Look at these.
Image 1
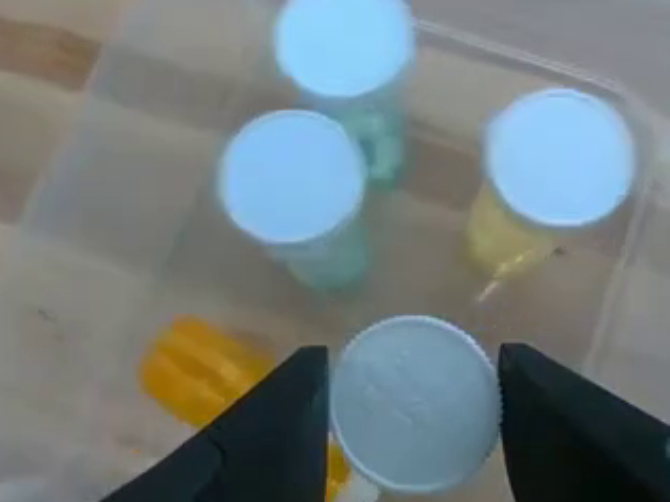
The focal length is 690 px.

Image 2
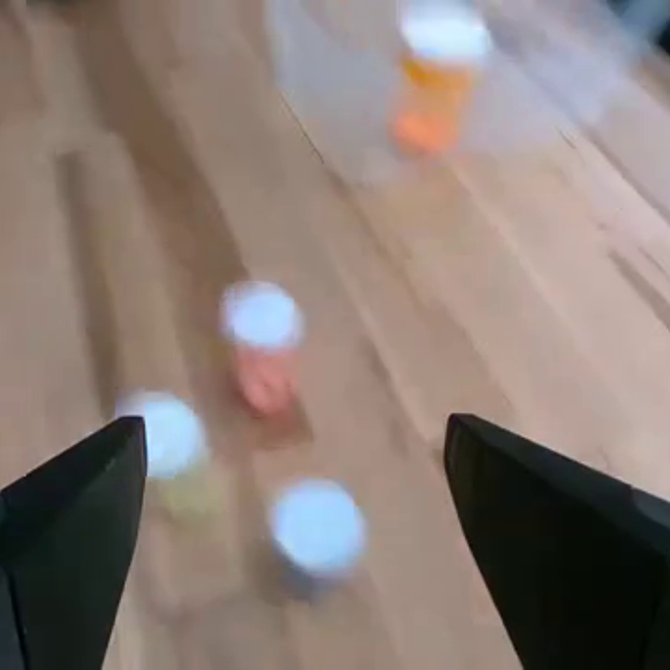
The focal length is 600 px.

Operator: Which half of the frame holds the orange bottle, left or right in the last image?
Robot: Right.
